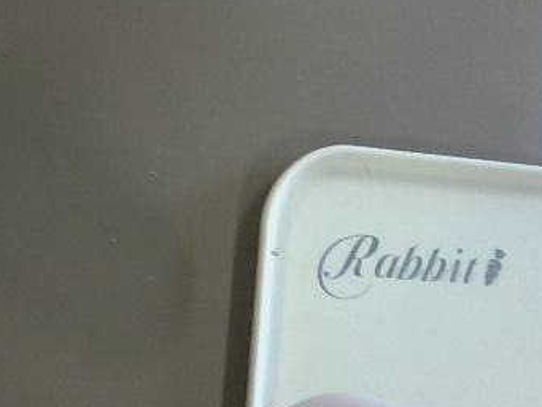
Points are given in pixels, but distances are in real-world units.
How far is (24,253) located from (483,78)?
0.214m

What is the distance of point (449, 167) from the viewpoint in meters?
0.325

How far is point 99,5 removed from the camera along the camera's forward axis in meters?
0.285

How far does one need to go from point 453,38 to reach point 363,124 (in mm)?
60

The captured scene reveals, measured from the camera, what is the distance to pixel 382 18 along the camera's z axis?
1.072 feet

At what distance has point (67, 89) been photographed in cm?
28.0

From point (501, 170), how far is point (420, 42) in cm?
6.6

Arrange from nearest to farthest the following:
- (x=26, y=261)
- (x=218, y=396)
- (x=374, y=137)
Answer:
(x=26, y=261), (x=218, y=396), (x=374, y=137)

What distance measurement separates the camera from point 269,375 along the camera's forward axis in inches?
11.82

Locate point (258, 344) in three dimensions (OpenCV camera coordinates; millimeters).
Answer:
(-5, 55, 290)

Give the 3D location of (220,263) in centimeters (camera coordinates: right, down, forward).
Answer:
(-2.0, 2.4, 29.7)

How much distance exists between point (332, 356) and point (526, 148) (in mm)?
132

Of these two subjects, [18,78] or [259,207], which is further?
[259,207]

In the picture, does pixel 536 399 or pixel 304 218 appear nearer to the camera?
pixel 304 218

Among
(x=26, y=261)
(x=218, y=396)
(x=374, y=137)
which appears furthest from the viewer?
(x=374, y=137)

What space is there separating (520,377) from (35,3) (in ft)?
0.849

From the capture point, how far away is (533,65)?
0.352 m

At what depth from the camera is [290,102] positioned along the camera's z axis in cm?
31.1

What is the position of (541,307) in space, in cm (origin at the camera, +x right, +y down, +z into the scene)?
(11.9, 4.6, 34.4)

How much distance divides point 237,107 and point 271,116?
15 mm

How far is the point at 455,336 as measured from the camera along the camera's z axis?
12.94 inches

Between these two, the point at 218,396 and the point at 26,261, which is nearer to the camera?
the point at 26,261

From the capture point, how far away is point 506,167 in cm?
33.1
